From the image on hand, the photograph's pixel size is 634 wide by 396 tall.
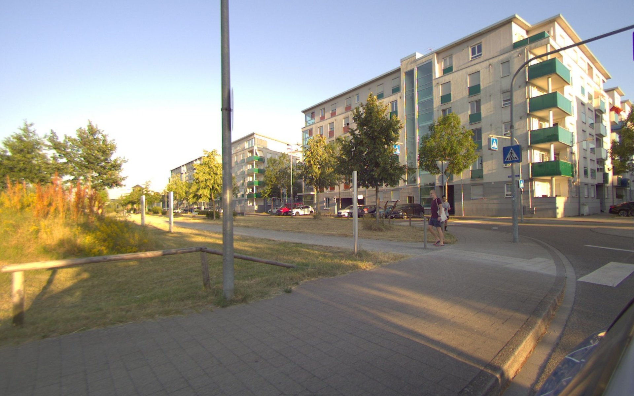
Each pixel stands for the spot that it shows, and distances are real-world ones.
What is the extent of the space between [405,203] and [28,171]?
106ft

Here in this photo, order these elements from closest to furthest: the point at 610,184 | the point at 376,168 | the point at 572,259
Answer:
the point at 572,259, the point at 376,168, the point at 610,184

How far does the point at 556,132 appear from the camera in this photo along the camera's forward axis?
27.5 m

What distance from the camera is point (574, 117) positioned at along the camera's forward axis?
31741 millimetres

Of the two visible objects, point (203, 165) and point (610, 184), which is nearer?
point (203, 165)

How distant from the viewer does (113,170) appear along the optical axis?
22713 millimetres

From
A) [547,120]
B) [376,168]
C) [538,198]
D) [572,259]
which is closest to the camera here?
[572,259]

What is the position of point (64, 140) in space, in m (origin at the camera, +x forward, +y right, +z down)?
(20.51, -15.54, -3.23)

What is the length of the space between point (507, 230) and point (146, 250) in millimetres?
15318

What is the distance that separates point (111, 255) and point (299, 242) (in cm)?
562

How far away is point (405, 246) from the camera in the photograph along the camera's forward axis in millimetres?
10253

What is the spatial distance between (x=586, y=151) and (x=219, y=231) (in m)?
37.9

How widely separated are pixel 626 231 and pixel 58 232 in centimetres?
2120

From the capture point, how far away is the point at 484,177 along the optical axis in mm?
32874

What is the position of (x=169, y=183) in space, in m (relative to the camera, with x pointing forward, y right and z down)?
(48.85, -21.36, -1.56)

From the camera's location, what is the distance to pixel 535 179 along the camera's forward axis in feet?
96.0

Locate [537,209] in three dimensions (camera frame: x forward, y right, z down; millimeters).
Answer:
(29067, 19897, 1261)

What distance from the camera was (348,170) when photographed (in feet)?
54.8

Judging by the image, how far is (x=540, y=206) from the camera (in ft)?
94.9

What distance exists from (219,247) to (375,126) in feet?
30.9

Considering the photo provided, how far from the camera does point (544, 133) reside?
28.3 meters

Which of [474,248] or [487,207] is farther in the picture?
[487,207]
